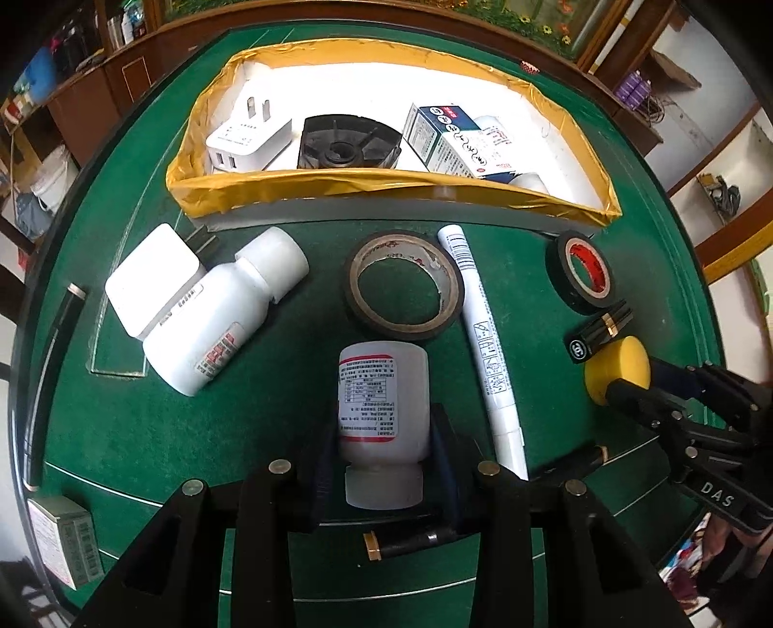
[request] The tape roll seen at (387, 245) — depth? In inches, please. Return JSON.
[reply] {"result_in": 5.3}
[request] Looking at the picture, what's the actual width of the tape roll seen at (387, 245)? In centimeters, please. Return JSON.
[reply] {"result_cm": 5.5}
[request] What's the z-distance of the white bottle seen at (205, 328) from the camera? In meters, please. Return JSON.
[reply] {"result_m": 0.092}
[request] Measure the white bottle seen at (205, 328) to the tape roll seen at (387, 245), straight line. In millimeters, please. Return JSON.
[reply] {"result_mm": 88}
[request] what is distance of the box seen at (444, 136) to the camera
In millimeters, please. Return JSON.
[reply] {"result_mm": 140}
